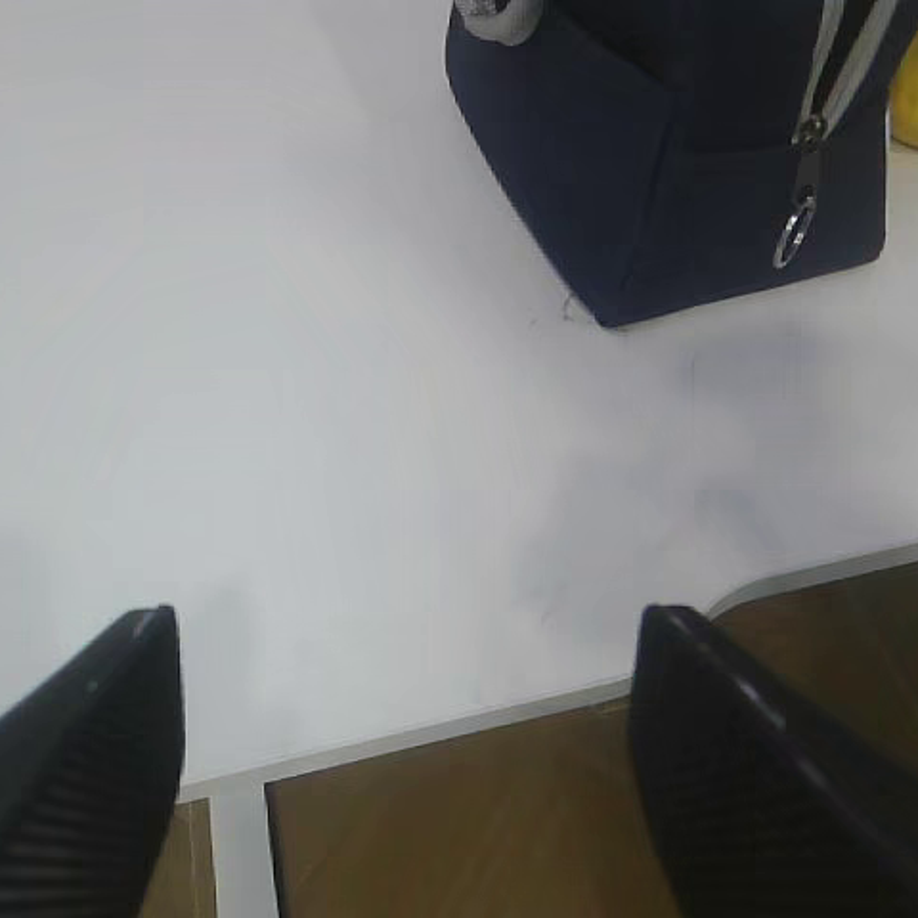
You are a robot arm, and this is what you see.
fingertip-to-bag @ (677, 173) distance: 0.286 m
